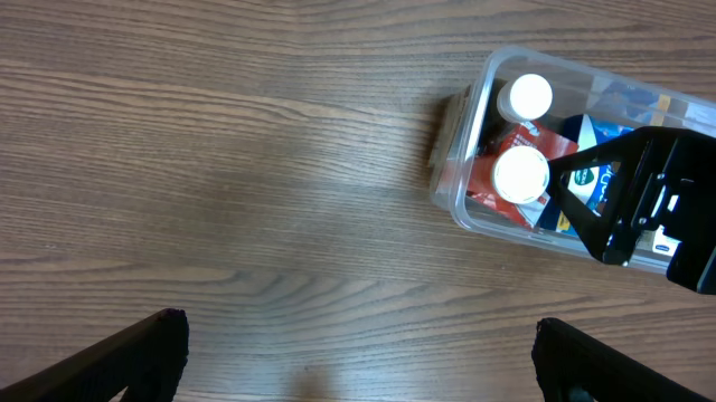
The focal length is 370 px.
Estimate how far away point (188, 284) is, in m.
0.332
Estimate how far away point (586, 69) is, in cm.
25.3
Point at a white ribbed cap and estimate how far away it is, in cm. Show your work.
Position in the image: (520, 169)
Opposite edges: (491, 175), (548, 175)
Size in the image = 548 - 491 = 57 px
True size: about 3.4 cm
Distance from the camera = focal length * true size / size in the image = 370 * 3.4 / 57 = 22.1 cm
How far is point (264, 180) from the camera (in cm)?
33.2
